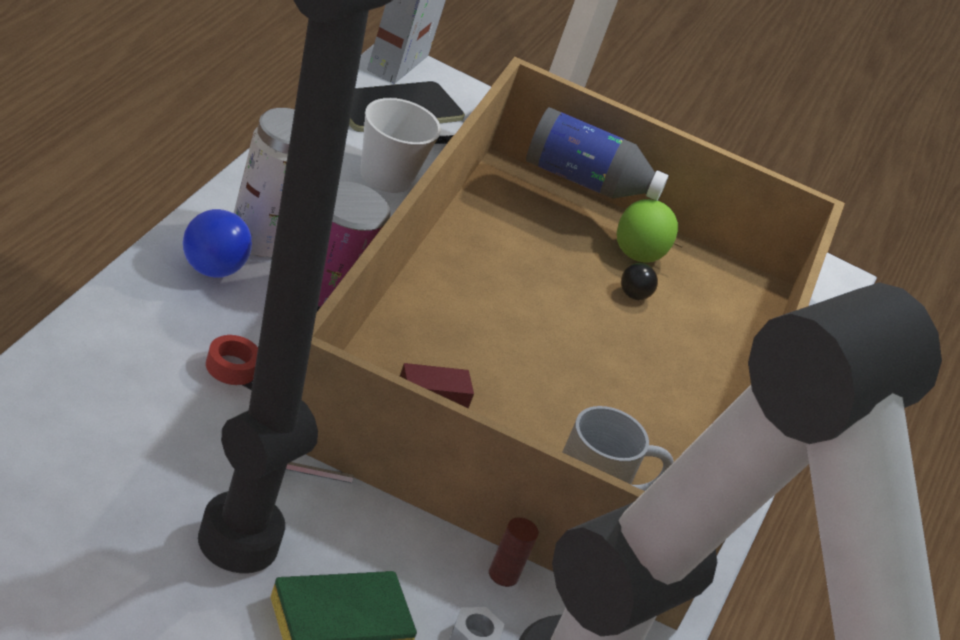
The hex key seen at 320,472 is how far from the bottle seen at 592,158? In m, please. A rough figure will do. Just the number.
0.5
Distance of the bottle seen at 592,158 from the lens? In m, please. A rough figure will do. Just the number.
1.9
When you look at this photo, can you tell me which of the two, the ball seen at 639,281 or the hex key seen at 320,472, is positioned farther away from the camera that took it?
ball
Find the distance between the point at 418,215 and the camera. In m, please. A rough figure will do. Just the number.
1.8
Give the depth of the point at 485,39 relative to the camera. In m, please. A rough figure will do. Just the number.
3.6
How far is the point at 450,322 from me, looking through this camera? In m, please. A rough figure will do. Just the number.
1.8
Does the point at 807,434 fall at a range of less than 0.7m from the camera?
nope
